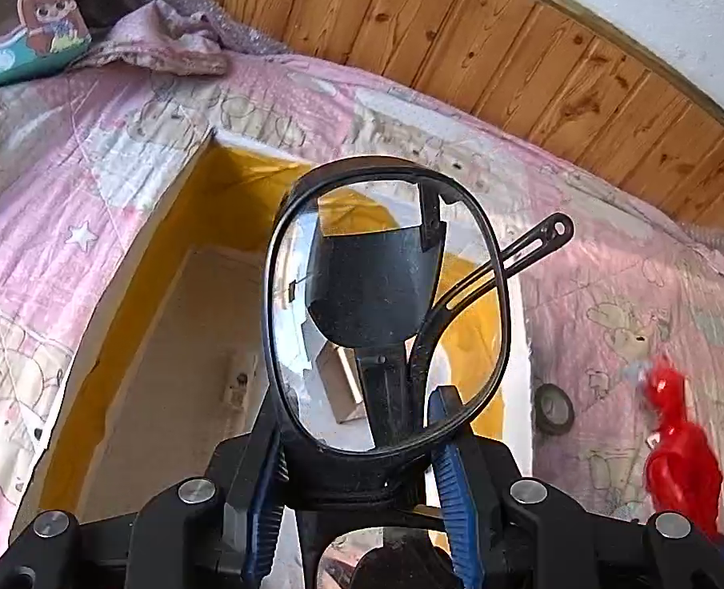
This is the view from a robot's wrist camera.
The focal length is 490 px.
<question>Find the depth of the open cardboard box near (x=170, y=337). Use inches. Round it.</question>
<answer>approximately 13in</answer>
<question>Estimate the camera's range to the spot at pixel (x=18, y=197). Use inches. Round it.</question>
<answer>approximately 13in</answer>
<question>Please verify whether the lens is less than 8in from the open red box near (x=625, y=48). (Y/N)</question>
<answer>No open red box in view, so I can't say.</answer>
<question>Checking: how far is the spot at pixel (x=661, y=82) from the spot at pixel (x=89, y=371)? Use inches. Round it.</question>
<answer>approximately 28in</answer>
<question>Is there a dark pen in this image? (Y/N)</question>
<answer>N</answer>
